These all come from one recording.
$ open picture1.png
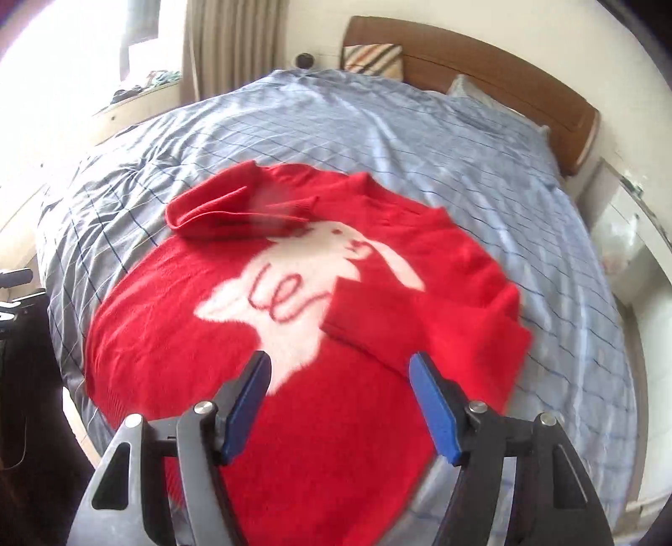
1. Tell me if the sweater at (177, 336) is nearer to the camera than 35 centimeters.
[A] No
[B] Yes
B
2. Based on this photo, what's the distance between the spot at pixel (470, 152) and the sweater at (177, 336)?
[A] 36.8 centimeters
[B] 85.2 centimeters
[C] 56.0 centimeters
B
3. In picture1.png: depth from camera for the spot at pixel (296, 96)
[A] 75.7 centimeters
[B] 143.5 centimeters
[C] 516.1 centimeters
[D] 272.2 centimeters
A
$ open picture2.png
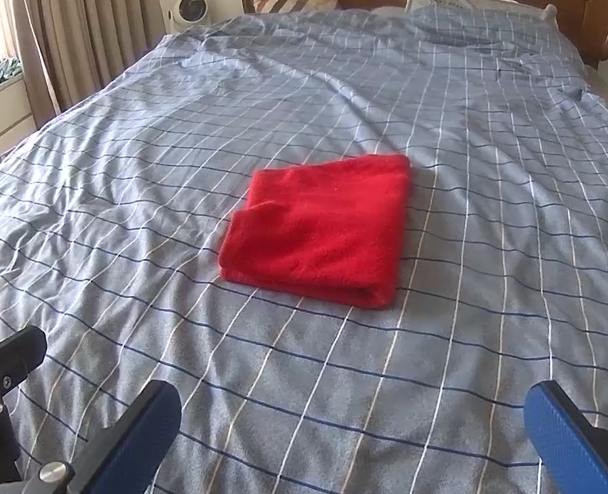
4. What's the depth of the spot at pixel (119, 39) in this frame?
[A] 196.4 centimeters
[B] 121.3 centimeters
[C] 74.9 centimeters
A
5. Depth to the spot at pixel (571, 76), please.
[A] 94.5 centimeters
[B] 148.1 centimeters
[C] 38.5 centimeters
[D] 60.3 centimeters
A
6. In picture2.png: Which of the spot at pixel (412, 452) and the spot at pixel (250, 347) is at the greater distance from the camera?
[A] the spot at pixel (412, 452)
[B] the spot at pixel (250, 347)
B
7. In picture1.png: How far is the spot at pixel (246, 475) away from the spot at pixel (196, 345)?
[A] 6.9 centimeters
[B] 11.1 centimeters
B
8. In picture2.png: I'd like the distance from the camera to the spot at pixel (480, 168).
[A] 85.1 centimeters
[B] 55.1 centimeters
B
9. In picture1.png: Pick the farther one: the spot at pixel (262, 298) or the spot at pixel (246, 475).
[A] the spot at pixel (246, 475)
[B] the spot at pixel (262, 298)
B
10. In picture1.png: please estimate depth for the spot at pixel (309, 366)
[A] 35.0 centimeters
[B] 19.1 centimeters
B
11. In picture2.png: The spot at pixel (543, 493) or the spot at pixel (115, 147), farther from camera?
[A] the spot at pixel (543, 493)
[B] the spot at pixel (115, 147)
B
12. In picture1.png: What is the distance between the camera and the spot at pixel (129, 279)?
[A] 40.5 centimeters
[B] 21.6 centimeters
B
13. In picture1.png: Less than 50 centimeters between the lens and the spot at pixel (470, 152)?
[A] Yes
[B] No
B
